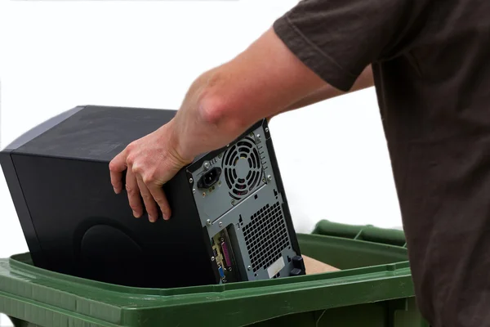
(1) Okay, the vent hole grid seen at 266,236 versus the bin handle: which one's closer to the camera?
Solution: The vent hole grid.
